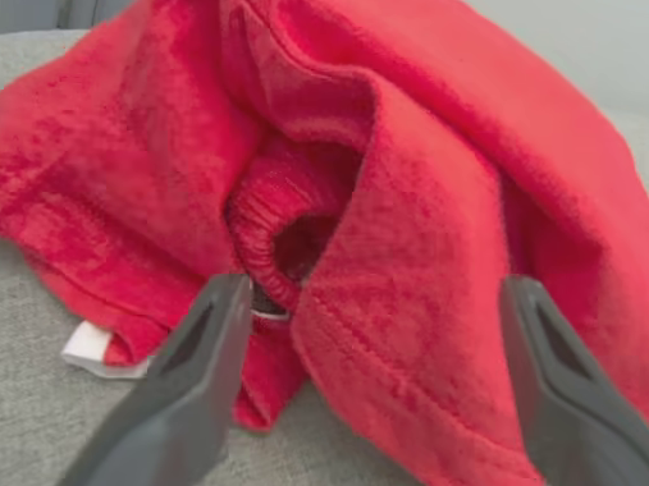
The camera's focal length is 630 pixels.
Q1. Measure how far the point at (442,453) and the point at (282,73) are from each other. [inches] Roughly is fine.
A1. 3

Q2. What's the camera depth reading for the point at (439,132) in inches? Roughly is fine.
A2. 5

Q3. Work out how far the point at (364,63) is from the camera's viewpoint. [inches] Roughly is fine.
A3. 5

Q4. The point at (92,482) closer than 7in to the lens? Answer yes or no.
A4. Yes

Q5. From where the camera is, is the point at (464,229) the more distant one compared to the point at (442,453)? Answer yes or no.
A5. No

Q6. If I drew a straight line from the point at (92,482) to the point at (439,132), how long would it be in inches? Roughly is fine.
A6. 3

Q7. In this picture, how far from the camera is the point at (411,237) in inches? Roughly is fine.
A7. 5

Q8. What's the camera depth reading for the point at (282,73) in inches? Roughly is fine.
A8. 5

